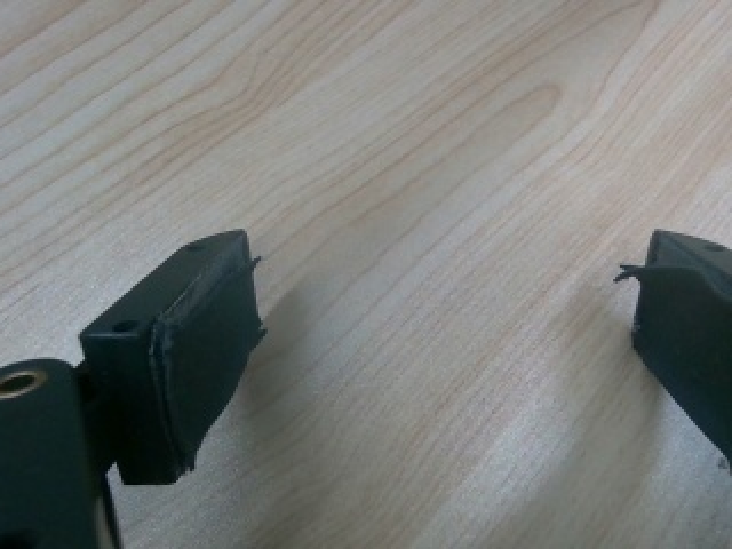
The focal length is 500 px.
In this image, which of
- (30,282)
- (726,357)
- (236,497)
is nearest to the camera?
(726,357)

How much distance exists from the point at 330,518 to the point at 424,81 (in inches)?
4.13

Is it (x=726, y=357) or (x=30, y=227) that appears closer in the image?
(x=726, y=357)

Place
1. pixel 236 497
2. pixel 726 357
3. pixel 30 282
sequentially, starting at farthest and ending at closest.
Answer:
1. pixel 30 282
2. pixel 236 497
3. pixel 726 357

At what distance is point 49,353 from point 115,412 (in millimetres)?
51

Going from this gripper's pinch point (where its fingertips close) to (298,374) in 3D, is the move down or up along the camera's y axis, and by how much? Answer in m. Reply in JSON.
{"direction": "down", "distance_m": 0.025}

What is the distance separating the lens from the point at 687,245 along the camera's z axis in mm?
78

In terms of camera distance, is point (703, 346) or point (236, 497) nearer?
point (703, 346)

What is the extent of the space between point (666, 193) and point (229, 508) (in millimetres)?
116

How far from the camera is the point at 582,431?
0.092 m

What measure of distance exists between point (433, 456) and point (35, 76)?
0.140m

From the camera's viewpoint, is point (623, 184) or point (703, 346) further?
point (623, 184)

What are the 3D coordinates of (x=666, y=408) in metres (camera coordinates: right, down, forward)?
(0.059, 0.026, 0.092)

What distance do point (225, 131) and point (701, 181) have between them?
0.383ft

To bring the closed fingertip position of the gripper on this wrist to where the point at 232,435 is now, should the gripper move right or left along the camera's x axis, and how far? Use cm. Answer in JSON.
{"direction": "left", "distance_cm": 4.0}

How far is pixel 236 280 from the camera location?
8.9 centimetres

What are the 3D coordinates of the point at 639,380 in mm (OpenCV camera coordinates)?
(55, 21, 95)

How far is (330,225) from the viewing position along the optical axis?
114 millimetres

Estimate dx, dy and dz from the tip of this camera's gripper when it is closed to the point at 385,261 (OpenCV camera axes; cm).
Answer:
(-1.0, 0.2, 0.3)

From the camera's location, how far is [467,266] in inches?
4.23

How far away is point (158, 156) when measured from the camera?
12.6 cm

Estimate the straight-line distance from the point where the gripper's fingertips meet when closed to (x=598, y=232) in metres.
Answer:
0.038

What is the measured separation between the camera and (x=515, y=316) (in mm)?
102

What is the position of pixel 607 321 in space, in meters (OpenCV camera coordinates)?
(0.051, 0.010, 0.100)

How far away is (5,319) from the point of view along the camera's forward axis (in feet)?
0.369

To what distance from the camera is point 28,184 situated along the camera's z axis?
0.413ft
